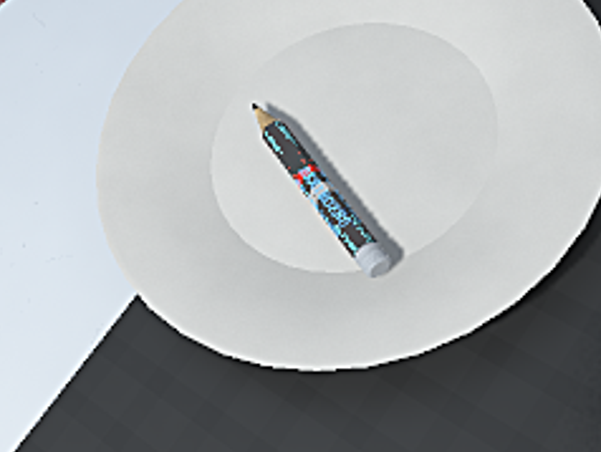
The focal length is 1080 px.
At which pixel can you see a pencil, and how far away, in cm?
[324, 195], 38.2 cm

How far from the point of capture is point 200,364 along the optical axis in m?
0.38

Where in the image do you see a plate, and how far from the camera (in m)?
(395,114), 0.406 m

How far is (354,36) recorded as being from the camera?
428 millimetres

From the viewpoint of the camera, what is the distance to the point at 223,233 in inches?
15.71

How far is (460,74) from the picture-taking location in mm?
406

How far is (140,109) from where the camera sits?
1.395 ft
